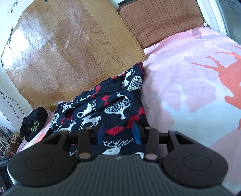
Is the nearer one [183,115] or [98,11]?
[183,115]

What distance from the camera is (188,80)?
0.17 metres

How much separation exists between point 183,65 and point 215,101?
12.9cm

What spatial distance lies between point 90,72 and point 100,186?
42.9cm

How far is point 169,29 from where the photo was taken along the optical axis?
0.31m

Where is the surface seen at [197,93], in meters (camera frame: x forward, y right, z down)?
(0.134, 0.112, -0.010)

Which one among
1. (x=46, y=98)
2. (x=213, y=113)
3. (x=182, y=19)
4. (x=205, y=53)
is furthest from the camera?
(x=46, y=98)

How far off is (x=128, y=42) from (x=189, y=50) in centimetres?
20.4

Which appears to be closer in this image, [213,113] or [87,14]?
[213,113]

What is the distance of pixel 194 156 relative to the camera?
51 mm

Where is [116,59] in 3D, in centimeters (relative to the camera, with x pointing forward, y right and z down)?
(38.5, -1.8, -14.8)

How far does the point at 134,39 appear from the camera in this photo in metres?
0.34

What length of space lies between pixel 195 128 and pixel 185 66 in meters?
0.15

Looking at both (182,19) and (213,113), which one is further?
(182,19)

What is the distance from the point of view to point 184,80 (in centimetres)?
17.1

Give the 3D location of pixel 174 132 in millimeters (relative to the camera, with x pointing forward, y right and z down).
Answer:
(84, 45, 27)

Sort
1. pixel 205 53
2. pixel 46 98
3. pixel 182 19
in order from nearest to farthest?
pixel 205 53 < pixel 182 19 < pixel 46 98

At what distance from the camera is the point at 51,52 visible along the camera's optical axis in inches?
14.99

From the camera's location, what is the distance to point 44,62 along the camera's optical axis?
410 mm

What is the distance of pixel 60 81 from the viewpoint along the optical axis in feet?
1.51

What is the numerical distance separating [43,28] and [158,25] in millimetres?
463

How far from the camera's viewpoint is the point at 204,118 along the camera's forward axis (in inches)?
4.03

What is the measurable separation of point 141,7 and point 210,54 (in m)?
0.26
